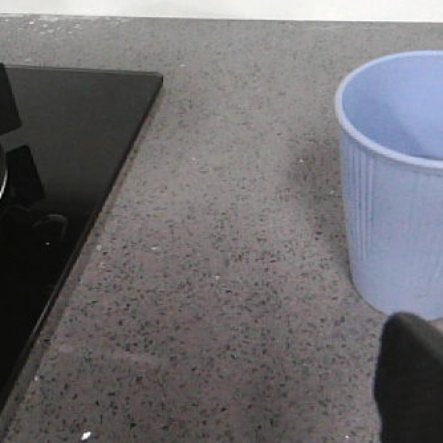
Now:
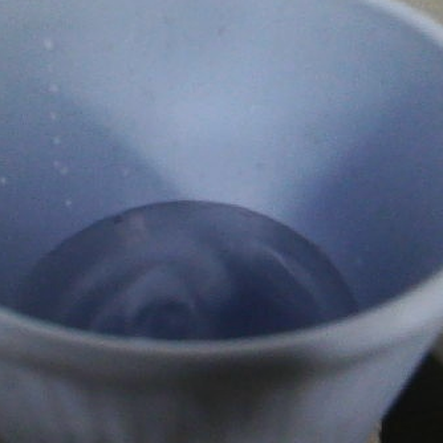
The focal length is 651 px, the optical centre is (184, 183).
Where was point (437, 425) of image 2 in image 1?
on the gripper
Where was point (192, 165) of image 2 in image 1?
[429, 121]
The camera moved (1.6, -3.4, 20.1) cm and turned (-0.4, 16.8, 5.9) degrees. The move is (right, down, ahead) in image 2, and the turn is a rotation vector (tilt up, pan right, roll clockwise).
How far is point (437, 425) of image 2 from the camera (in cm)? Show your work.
Same point in image 1: it moves with the camera, so can't triangulate
Depth by eye ≈ 9.3 cm
